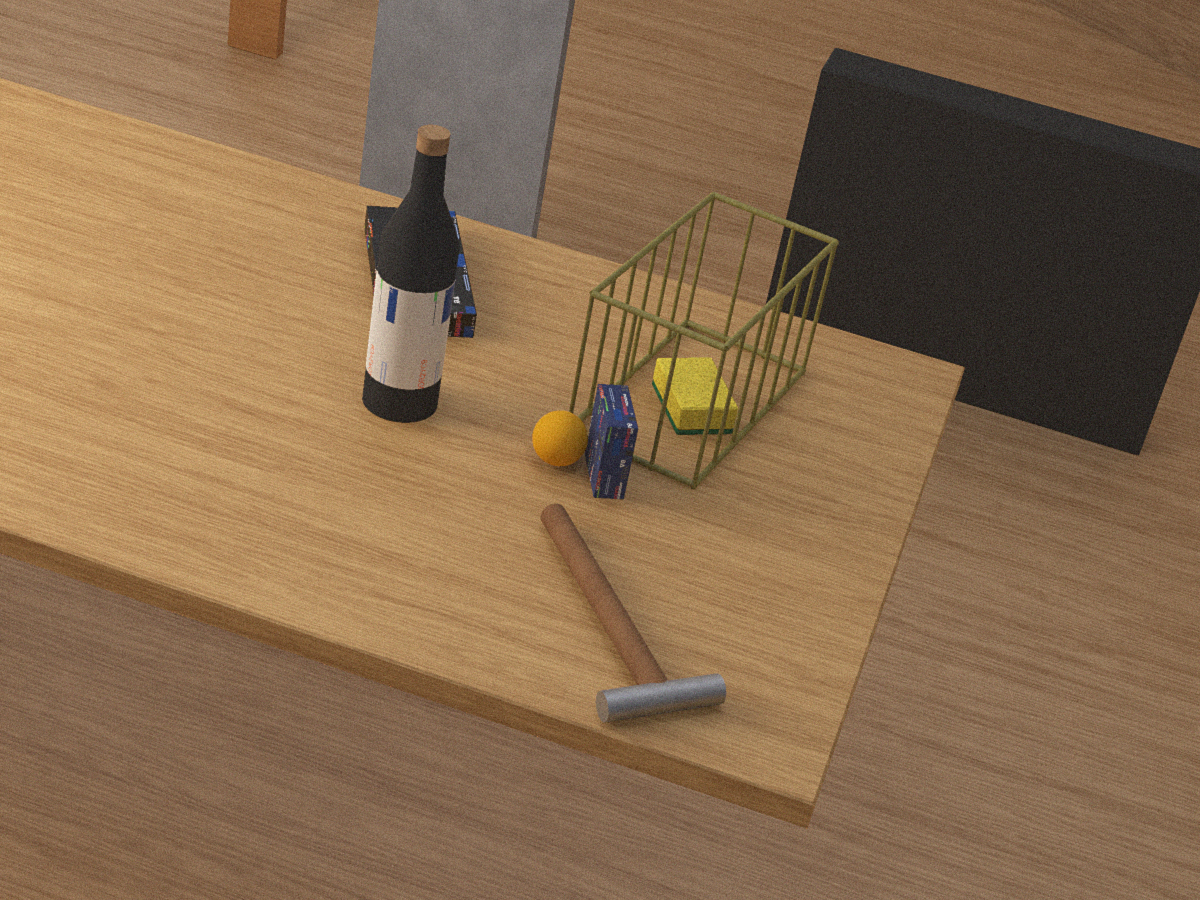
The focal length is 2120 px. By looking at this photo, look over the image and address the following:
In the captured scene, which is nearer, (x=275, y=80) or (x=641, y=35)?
(x=275, y=80)

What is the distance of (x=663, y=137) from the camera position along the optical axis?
4.273m

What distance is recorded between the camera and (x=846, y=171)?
3455 mm

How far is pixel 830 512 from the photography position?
2.084m

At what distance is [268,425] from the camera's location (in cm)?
205.3

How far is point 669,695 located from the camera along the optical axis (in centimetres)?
178.3

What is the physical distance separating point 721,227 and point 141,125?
1.669 meters

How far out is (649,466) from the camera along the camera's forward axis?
209.0 cm

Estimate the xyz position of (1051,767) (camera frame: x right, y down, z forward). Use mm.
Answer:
(611, 430, 2865)

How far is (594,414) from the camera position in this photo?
6.756ft

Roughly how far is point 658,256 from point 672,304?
1.505 metres

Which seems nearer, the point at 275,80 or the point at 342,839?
the point at 342,839

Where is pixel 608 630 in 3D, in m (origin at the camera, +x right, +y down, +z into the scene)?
(0.007, 0.158, 1.856)

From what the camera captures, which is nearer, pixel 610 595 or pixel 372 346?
pixel 610 595

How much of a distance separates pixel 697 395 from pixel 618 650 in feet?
1.319

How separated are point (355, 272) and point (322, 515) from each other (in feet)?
1.468

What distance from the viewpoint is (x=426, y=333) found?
203.9 cm
